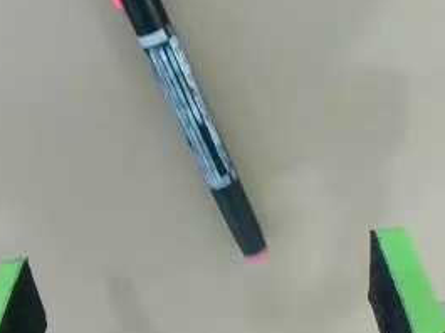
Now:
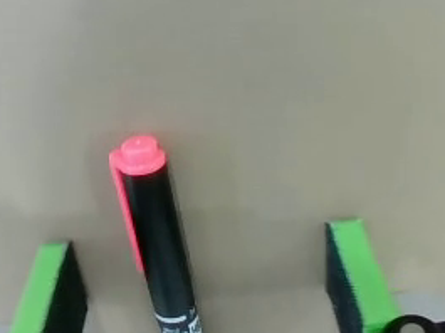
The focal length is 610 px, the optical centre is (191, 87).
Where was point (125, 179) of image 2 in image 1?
out of view
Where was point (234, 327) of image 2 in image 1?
[213, 53]
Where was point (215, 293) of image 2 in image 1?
[188, 20]
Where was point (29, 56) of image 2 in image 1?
out of view
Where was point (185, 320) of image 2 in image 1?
[165, 38]
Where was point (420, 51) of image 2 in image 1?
out of view
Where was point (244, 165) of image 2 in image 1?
out of view
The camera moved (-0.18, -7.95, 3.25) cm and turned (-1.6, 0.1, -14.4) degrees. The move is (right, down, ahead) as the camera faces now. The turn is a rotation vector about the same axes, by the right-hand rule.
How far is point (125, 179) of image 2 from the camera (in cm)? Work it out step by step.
Same point in image 1: out of view, so can't triangulate
Depth by eye ~ 13.3 cm
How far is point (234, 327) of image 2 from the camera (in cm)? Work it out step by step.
Same point in image 1: (213, 53)
Lens distortion: too large to triangulate
Depth by eye ~ 15.8 cm
